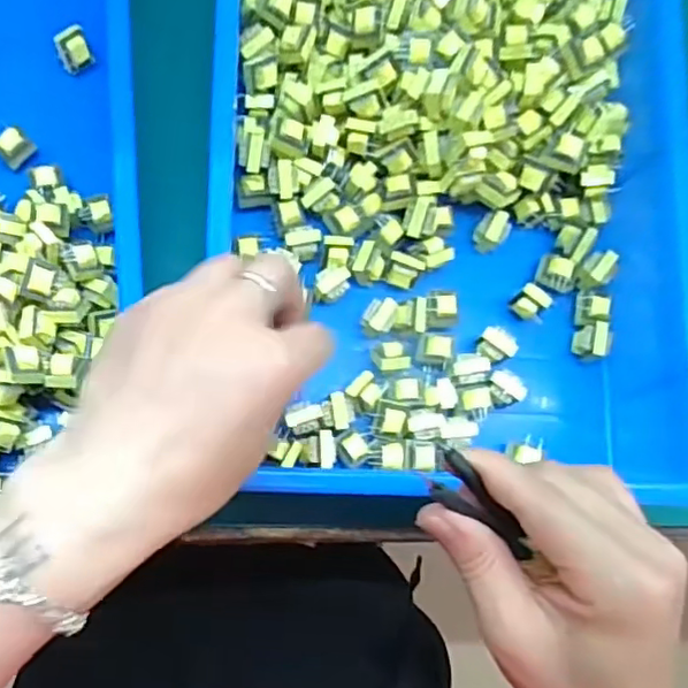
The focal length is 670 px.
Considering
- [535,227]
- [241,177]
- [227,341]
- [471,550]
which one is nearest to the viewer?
[227,341]

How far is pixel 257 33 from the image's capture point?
39.5cm

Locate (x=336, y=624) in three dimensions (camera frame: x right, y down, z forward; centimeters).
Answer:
(-0.6, 20.9, 48.3)

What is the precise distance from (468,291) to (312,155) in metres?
0.118

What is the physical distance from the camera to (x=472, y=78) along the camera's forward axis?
1.288 ft

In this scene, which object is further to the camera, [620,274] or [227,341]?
[620,274]

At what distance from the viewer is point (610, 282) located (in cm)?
41.5

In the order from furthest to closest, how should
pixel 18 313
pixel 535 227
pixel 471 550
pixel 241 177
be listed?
pixel 535 227, pixel 241 177, pixel 18 313, pixel 471 550

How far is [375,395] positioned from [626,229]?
16.7 centimetres

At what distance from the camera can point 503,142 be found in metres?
0.405

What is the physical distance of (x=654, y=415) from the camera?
37.6cm

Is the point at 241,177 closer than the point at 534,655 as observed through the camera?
No

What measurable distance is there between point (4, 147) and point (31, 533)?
0.246 metres

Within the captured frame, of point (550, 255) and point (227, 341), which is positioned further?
point (550, 255)

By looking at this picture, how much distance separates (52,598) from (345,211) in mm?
265

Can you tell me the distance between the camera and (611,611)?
0.233 m

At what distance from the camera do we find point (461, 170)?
0.390 metres

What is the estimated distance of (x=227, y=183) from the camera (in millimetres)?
335

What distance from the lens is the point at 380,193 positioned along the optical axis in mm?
399

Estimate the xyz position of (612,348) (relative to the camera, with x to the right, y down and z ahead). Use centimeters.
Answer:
(14.5, 0.6, 40.8)

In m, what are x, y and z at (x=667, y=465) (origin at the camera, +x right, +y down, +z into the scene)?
(0.158, 0.064, 0.364)

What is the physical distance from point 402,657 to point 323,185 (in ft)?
1.061

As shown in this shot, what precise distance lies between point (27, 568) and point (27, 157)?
0.845ft
